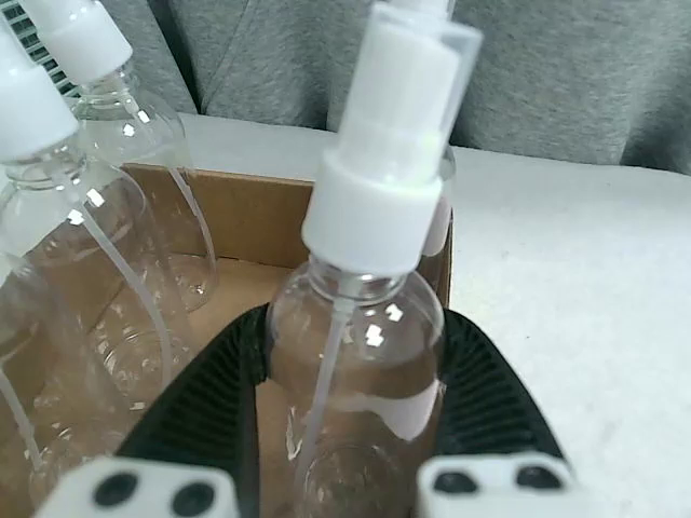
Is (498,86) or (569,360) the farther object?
(498,86)

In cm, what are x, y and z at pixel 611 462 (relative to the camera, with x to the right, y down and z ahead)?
(9.7, 7.7, 18.5)

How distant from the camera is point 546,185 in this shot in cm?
33.0

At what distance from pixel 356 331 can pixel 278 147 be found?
0.275 meters

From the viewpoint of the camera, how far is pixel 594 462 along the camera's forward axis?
0.186 metres

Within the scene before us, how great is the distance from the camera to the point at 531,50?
30.6 centimetres

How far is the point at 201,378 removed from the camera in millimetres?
110

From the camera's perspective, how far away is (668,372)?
0.714 feet

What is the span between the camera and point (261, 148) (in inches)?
14.29

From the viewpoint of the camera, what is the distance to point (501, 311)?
24.3 cm

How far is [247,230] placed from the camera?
0.246 metres

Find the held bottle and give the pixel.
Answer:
(356, 378)

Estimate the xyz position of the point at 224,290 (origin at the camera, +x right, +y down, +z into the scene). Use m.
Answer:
(-0.065, 0.016, 0.243)

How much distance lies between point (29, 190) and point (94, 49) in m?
0.056

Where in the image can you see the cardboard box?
(249,216)

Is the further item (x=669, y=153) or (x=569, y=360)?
(x=669, y=153)

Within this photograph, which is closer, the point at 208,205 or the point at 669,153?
the point at 208,205

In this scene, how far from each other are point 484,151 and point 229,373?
0.298 metres

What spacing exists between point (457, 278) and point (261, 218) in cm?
10.7
